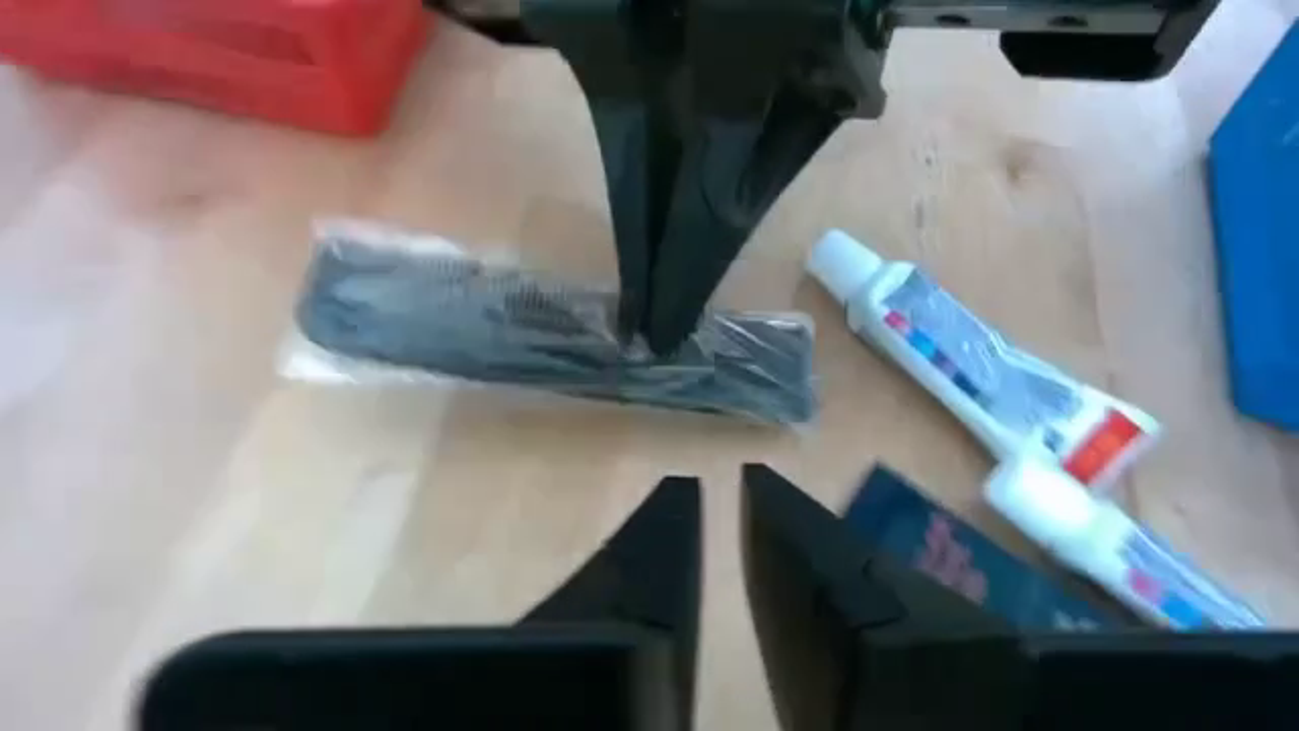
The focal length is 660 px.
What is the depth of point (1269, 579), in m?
0.175
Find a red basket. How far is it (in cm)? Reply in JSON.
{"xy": [295, 61], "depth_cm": 19.1}
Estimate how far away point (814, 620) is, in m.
0.070
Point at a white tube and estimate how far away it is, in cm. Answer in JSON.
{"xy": [1030, 413], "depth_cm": 17.1}
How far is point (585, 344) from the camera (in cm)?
14.9
